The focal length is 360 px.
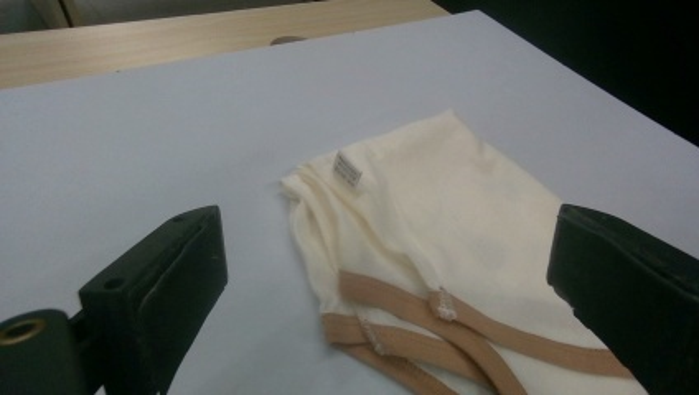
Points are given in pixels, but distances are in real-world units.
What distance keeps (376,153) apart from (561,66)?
0.939ft

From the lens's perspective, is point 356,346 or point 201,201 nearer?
point 356,346

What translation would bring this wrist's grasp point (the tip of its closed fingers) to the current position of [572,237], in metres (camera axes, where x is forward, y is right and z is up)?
(-0.032, 0.041, -0.002)

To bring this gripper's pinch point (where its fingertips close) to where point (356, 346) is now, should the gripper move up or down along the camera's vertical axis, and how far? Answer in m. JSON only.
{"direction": "down", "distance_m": 0.056}

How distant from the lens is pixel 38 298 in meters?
0.141

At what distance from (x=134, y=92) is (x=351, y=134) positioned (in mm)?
140

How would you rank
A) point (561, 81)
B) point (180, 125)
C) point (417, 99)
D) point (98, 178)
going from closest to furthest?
point (98, 178) < point (180, 125) < point (417, 99) < point (561, 81)

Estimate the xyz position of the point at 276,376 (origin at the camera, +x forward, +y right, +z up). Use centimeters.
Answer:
(14.2, -2.9, -7.1)

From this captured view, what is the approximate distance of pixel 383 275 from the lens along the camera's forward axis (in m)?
0.163

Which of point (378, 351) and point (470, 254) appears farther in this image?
point (470, 254)

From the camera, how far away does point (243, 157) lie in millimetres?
209

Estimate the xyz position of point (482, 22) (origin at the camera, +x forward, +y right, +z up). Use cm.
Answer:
(40.9, 15.2, 20.2)

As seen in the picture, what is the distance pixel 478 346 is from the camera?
0.152 metres

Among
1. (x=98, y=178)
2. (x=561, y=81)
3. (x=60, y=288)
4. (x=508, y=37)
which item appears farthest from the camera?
(x=508, y=37)

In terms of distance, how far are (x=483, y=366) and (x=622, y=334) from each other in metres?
0.088

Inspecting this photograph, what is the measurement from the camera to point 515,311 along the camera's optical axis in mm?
173

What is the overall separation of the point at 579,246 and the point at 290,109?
7.96 inches

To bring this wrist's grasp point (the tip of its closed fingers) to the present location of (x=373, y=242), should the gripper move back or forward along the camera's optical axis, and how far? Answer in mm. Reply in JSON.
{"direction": "forward", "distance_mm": 59}

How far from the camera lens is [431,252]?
0.183 metres

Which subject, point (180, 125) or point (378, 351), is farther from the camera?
point (180, 125)

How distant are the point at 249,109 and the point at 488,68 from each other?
234 mm

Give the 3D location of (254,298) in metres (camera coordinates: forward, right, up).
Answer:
(0.159, -0.042, -0.045)

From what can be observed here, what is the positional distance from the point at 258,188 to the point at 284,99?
8.3 centimetres

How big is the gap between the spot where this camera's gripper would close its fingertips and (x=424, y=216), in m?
0.092

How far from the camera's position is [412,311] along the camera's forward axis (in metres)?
0.158

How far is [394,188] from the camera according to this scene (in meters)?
0.206

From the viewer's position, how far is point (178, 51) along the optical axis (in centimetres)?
29.7
